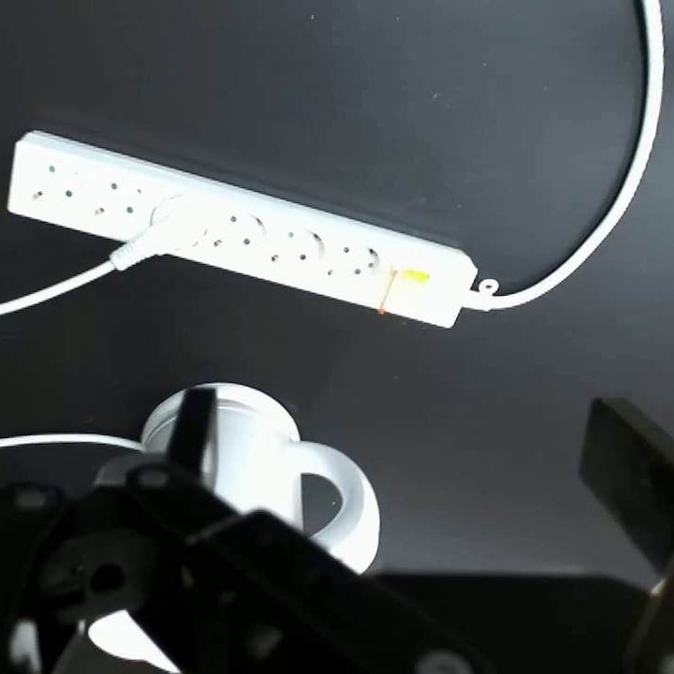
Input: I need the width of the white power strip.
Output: ~55 millimeters
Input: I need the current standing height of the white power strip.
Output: ~41 millimeters
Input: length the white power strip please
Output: ~324 millimeters
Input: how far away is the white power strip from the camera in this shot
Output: ~467 millimeters
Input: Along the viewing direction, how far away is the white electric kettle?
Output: ~500 millimeters
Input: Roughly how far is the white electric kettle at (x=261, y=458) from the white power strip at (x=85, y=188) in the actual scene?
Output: ~226 millimeters
